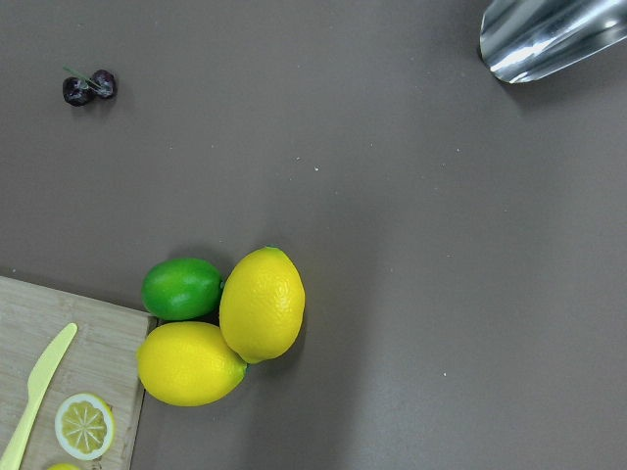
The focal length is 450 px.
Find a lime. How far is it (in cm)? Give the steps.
Pixel: (181, 289)
Edge pixels: (181, 258), (181, 319)
Size in the image = 319 − 258 = 61 px
Actual size ≈ 5.0 cm
Depth = focal length × actual size / size in the image = 450 × 5.0 / 61 = 36.9 cm
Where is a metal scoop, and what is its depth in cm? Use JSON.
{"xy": [532, 38], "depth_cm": 35.0}
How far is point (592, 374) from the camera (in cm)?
34.4
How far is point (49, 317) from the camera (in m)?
0.426
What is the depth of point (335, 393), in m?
0.383
